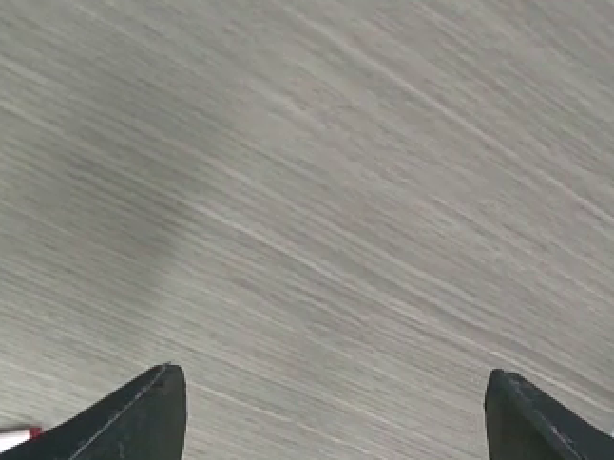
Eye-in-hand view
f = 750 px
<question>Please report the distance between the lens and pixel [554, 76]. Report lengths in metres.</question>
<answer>0.363</answer>
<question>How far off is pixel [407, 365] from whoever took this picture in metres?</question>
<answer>0.335</answer>
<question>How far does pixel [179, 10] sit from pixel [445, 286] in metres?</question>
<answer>0.164</answer>
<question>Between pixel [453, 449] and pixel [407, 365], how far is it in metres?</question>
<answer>0.050</answer>
